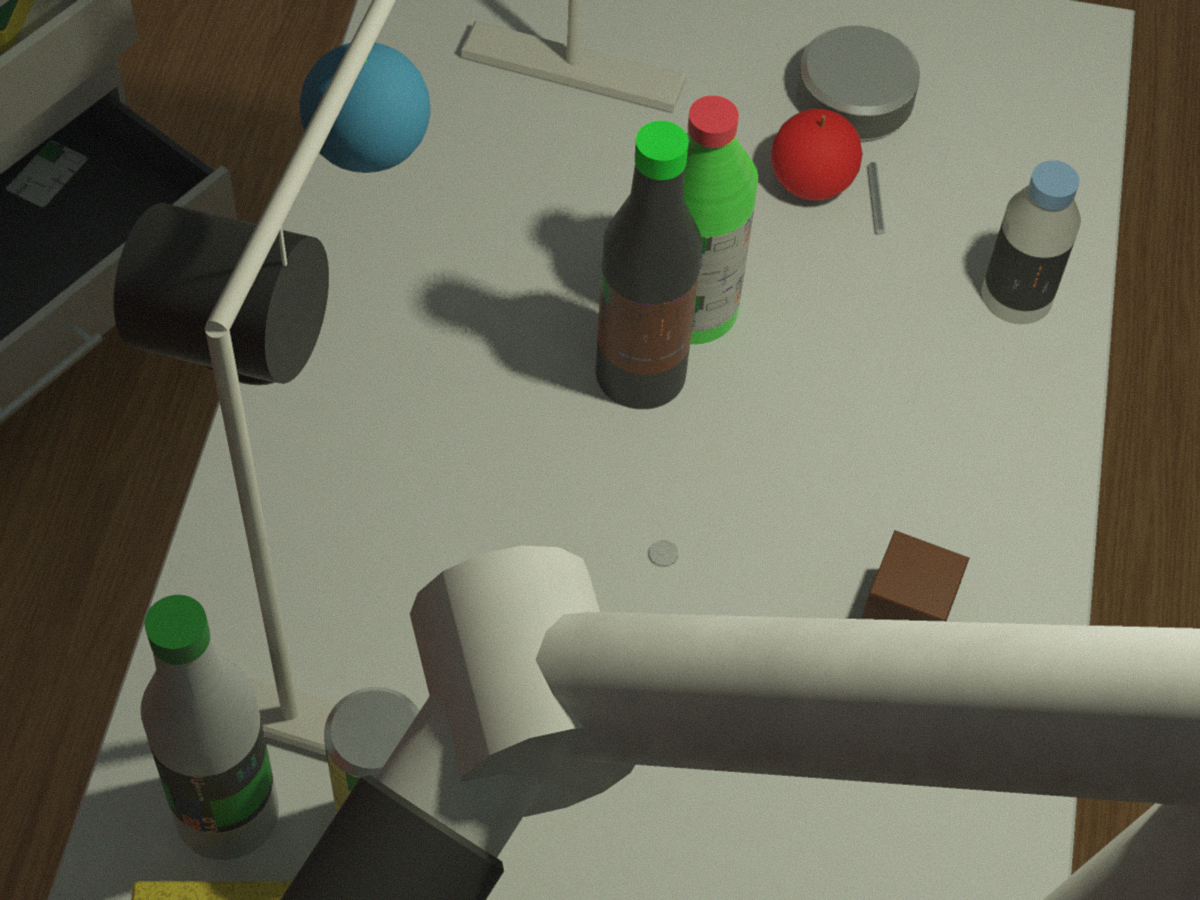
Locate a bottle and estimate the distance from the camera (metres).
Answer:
(649,277), 1.298 metres

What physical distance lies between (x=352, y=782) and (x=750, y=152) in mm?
602

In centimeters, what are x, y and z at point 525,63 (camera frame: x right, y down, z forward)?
(-5.3, -27.7, 156.0)

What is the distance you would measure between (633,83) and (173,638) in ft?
2.14

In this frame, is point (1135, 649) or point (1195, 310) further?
point (1195, 310)

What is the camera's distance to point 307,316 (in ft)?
3.50

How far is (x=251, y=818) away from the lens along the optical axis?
120.8cm

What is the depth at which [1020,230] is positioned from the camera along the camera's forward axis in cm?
139.4

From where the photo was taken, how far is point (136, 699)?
4.236 ft

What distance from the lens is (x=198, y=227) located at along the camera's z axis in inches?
40.99

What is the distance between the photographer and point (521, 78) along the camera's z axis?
156.7 cm

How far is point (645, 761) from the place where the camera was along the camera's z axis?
2.983 feet

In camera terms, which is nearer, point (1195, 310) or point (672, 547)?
point (672, 547)

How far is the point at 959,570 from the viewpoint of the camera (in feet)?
4.28

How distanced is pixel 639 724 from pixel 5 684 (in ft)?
5.07

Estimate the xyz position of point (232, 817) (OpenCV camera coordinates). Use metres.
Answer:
(-0.202, 0.202, 1.193)

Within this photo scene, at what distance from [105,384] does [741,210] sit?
133.2 centimetres

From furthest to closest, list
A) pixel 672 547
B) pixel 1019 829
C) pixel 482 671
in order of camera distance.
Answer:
pixel 672 547
pixel 1019 829
pixel 482 671
